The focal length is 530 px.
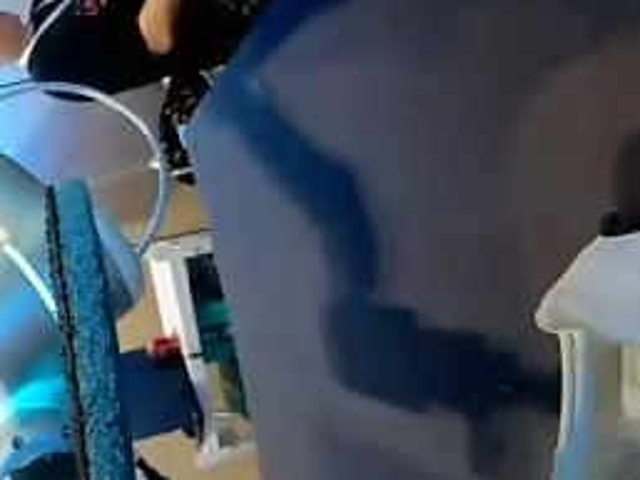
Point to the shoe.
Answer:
(638,461)

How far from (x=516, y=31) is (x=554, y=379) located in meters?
0.215

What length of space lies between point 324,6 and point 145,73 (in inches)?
36.45

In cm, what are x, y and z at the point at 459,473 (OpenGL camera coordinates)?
(13.5, -19.1, -42.3)

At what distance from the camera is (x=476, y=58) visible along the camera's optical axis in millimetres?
334

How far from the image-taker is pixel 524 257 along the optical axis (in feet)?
1.108

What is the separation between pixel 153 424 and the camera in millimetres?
1580

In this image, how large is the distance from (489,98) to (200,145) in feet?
2.158

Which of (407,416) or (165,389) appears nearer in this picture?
(407,416)

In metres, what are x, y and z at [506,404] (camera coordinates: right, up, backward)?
(0.147, -0.111, -0.366)

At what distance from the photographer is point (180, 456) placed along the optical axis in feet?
7.688

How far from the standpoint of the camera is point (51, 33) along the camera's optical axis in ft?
3.798

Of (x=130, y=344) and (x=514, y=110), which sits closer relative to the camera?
(x=514, y=110)

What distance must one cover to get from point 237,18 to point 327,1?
2.687 ft

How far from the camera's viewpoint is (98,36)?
1.167 metres

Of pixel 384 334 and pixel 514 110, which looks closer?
pixel 514 110

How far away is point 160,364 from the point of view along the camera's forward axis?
1714 millimetres

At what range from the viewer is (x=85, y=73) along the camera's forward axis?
1.186 meters
